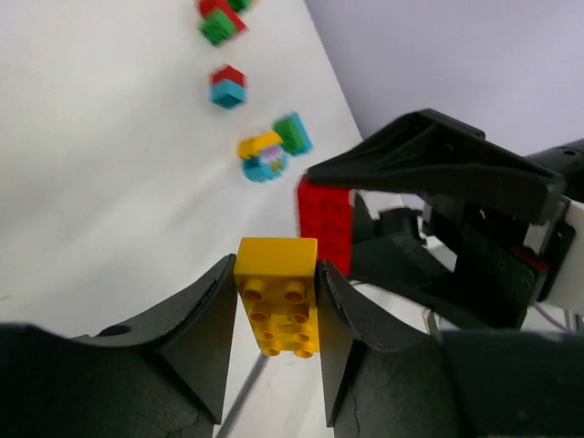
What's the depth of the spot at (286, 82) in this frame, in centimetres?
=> Roughly 59.0 centimeters.
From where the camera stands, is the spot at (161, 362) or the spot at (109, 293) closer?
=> The spot at (161, 362).
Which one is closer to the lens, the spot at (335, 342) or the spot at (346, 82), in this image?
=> The spot at (335, 342).
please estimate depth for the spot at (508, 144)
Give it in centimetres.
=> Roughly 73.8 centimeters.
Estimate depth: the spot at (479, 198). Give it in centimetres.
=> Roughly 16.5 centimeters.
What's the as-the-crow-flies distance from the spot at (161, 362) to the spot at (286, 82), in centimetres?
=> Roughly 58.7 centimeters.
